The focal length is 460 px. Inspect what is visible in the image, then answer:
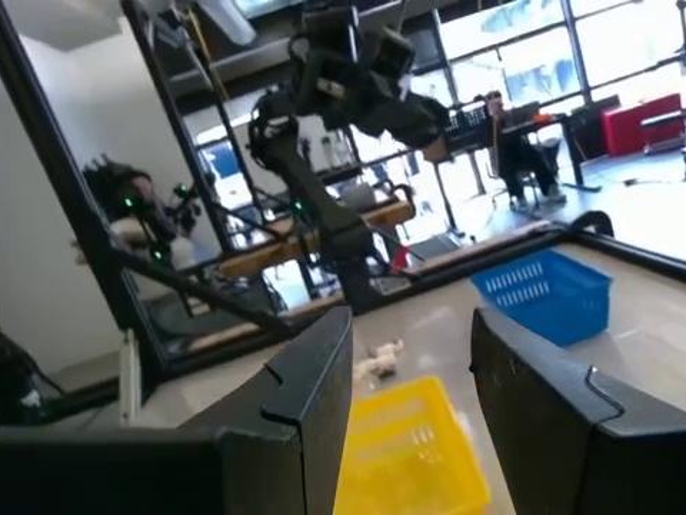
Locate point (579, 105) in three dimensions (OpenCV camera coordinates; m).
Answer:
(1.946, -1.254, 3.662)

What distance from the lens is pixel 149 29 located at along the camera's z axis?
60.59 inches

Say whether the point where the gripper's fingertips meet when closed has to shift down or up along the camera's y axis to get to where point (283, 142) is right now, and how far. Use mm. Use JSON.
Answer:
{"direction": "up", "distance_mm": 219}

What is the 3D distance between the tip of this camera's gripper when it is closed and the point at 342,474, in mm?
325

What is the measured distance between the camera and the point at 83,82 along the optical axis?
2.955 m

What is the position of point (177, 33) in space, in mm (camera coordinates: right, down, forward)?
(-582, -793, 1683)

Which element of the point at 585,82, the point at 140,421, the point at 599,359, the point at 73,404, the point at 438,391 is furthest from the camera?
the point at 585,82

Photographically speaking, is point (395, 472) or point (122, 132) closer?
point (395, 472)

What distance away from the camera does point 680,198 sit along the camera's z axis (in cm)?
282.5

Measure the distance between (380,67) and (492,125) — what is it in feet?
10.443

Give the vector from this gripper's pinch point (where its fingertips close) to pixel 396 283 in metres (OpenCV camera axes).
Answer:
(0.072, 0.026, 0.672)

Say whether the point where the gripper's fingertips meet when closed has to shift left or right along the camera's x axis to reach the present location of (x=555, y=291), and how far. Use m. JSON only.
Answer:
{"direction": "right", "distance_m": 0.247}

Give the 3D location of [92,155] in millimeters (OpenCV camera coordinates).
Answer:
(-1562, -640, 3017)

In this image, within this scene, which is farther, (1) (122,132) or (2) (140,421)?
(1) (122,132)

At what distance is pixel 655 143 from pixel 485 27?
1.653 meters

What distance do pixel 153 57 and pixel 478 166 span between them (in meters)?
2.506

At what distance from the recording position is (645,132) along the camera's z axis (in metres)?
3.523

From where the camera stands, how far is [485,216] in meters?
3.497

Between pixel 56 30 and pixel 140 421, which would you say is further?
pixel 56 30

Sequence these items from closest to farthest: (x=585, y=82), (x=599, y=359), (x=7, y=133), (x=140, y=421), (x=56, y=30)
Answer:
(x=599, y=359) → (x=140, y=421) → (x=56, y=30) → (x=7, y=133) → (x=585, y=82)

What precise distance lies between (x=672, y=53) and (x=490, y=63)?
4.837 ft

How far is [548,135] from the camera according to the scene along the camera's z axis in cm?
365.1

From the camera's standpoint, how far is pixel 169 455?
0.115ft

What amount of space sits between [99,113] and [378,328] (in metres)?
2.956

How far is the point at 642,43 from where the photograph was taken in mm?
3515

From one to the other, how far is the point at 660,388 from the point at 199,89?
2926 millimetres

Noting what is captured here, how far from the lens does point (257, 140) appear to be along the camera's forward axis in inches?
32.44
